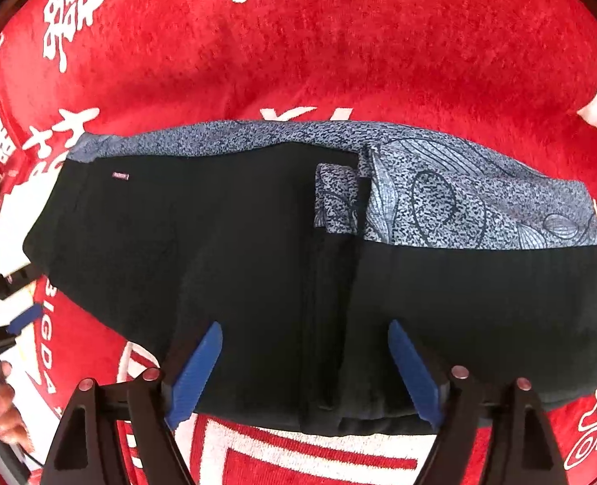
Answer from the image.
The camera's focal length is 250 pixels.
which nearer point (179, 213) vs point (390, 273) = point (390, 273)
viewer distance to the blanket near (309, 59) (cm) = 17.9
